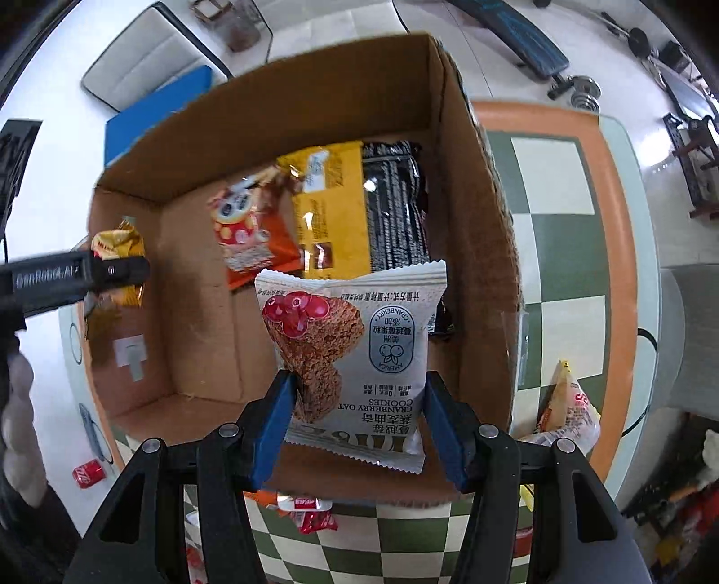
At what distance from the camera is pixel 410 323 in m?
0.102

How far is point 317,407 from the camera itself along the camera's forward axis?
115 mm

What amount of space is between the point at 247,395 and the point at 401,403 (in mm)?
214

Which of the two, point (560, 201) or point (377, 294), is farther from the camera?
point (560, 201)

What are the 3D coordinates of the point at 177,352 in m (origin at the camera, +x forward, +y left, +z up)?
(0.290, 0.212, -0.053)

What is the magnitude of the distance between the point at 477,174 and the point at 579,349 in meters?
0.201

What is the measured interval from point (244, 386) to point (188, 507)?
0.344 meters

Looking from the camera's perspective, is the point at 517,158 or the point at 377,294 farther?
the point at 517,158

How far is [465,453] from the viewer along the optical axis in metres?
0.066

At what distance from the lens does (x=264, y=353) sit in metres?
0.259

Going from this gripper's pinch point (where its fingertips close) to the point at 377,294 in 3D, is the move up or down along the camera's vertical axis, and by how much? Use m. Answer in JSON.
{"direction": "up", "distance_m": 0.042}

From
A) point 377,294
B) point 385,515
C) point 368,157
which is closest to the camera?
point 377,294

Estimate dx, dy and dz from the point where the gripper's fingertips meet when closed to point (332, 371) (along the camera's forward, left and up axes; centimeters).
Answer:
(-1.9, 0.9, 1.1)

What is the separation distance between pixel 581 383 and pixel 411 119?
0.290 metres

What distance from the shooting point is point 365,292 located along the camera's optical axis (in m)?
0.107

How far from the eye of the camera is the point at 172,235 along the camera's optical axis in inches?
11.08

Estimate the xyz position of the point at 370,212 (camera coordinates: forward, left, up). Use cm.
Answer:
(18.5, -1.3, 6.6)

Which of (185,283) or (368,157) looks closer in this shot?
(368,157)

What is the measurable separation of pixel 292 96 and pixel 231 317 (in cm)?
21.2

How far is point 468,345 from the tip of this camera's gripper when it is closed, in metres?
0.095

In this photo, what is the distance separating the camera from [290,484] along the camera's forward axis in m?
0.140

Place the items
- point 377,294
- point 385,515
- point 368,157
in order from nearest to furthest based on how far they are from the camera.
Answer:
point 377,294
point 368,157
point 385,515

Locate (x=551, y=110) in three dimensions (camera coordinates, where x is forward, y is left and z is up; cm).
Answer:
(17.8, -20.7, 20.6)

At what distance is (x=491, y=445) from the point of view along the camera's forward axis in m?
0.066

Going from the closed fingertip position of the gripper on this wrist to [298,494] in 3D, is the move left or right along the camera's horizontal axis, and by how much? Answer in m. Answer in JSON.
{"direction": "left", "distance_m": 0.032}

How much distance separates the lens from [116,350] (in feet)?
0.745

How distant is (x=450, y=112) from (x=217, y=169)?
230 mm
